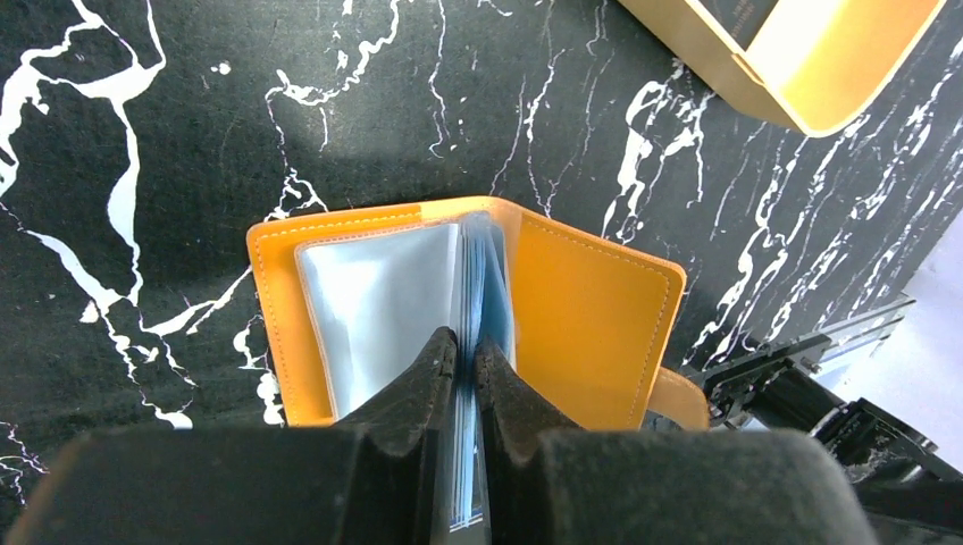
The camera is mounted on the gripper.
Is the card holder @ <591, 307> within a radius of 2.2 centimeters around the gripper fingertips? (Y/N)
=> N
